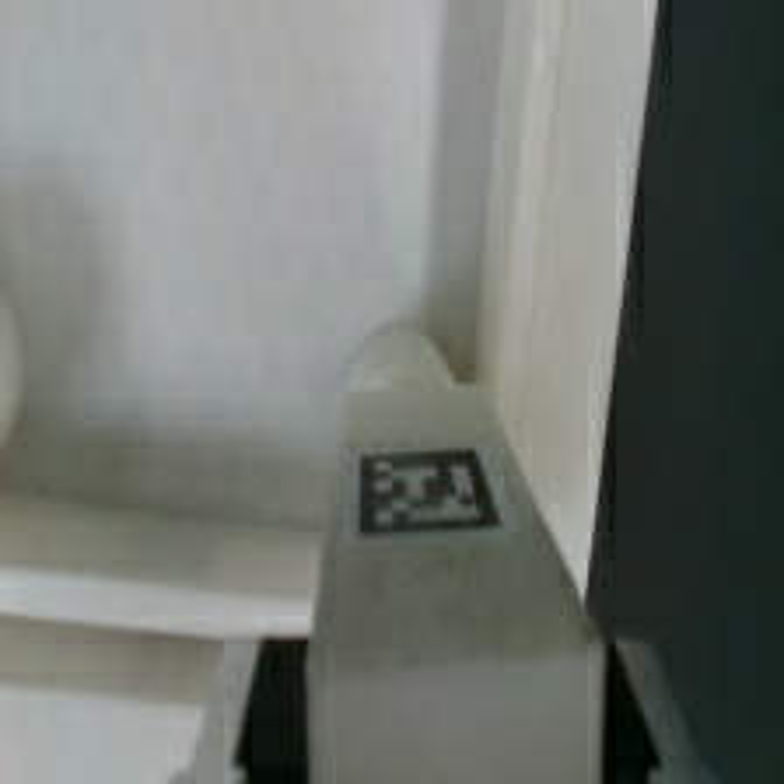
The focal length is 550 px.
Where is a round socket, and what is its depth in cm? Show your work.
Location: (411, 358)
Edge pixels: (356, 361), (443, 353)
Size in the image = sqrt((443 - 356)^2 + (361 - 353)^2) = 87 px
Physical size: about 2.3 cm
Depth = focal length * physical size / size in the image = 550 * 2.3 / 87 = 14.5 cm
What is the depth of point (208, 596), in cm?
12.7
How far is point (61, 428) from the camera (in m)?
0.143
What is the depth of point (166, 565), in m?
0.132
